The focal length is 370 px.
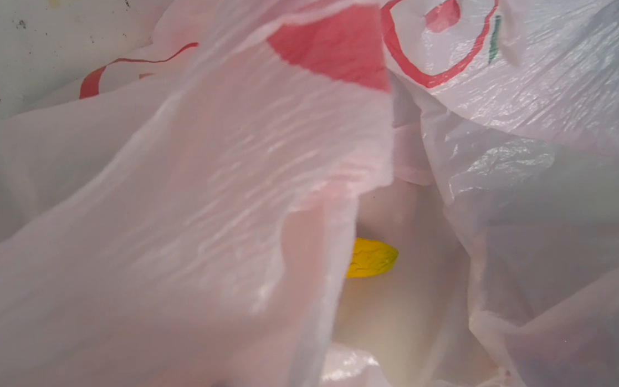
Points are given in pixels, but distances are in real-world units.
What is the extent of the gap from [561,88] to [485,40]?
0.05 meters

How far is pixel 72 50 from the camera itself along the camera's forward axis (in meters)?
0.18

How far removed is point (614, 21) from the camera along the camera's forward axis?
16.5 centimetres

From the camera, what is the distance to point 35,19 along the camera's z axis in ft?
0.56

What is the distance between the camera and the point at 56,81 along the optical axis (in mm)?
177

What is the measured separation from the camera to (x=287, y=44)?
6.2cm

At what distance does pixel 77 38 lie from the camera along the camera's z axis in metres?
0.18

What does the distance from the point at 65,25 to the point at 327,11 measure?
0.628 feet

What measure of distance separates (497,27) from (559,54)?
0.04 meters

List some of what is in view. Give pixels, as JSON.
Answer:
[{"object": "bag film", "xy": [229, 223]}]

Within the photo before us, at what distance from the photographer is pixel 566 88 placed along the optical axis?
0.567 ft

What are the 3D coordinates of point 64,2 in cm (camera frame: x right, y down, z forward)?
(-13.8, -10.1, 18.2)

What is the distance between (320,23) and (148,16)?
0.19 meters

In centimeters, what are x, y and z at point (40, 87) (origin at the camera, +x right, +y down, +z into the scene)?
(-14.4, -5.3, 17.2)

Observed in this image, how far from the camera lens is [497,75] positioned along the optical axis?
161mm

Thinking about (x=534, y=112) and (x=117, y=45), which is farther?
(x=117, y=45)
